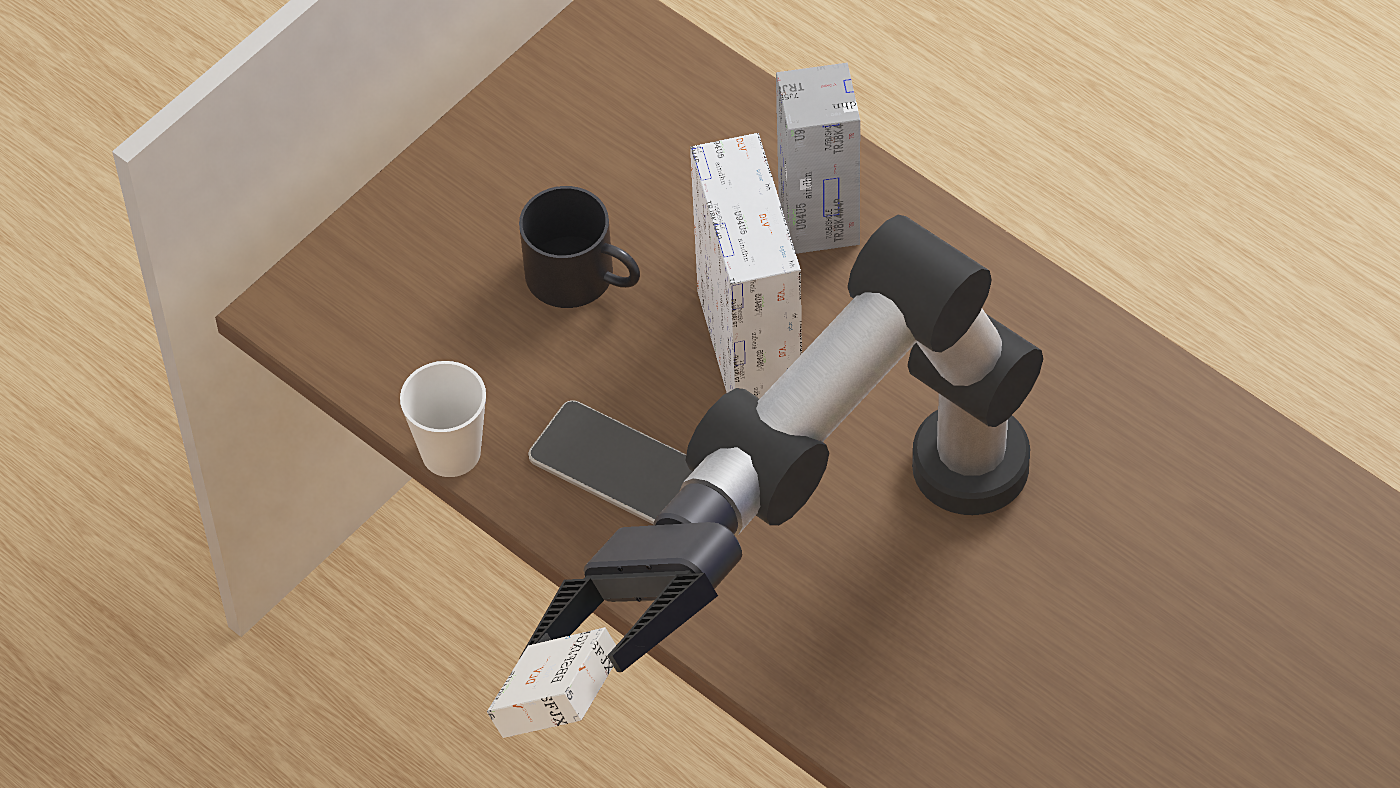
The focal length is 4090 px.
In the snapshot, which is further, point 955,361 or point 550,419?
point 550,419

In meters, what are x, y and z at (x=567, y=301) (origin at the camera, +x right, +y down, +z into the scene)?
(-0.124, -0.087, 3.830)

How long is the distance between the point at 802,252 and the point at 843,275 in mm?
47

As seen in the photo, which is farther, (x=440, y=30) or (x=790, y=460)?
(x=440, y=30)

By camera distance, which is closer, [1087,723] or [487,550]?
[1087,723]

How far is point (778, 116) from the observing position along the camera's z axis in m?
3.78

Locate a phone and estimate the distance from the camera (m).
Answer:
(610,460), 3.731 m

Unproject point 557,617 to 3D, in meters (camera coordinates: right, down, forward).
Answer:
(-0.115, 0.180, 3.292)

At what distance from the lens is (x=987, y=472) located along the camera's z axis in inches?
144.88

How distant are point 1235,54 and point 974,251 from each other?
41.69 inches

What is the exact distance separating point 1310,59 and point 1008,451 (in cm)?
128.1

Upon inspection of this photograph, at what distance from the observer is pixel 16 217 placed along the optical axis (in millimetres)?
4735

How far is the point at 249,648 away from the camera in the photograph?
173.23 inches

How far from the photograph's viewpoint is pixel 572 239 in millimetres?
3878

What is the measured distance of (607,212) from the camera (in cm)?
380.0

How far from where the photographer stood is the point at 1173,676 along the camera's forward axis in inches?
141.57

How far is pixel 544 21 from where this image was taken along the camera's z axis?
4175 mm

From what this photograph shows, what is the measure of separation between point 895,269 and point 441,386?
0.55m
